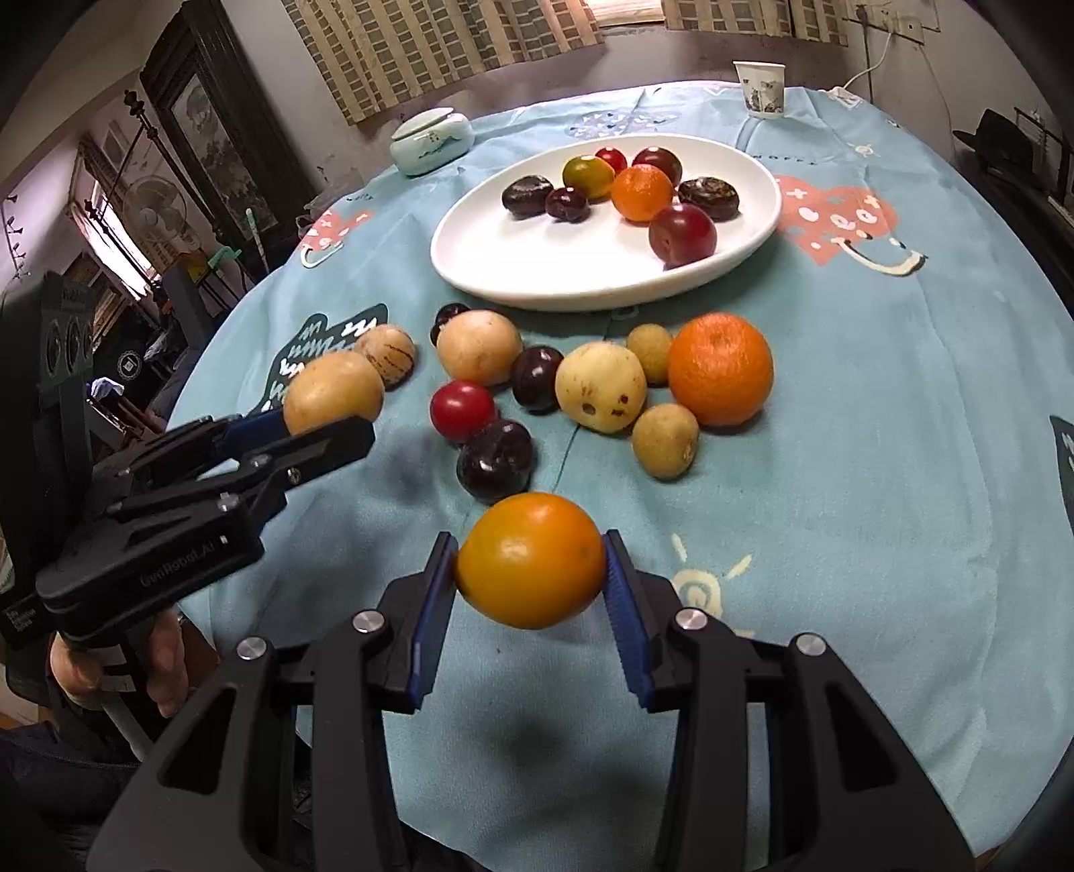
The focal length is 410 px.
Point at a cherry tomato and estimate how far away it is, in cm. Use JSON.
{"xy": [460, 407], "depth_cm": 18.8}
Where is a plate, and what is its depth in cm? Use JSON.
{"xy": [542, 264], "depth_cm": 26.7}
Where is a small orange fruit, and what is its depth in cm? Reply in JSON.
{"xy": [721, 373], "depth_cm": 14.4}
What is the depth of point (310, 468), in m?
0.128
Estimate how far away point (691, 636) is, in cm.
6.9
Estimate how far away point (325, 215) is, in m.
0.512
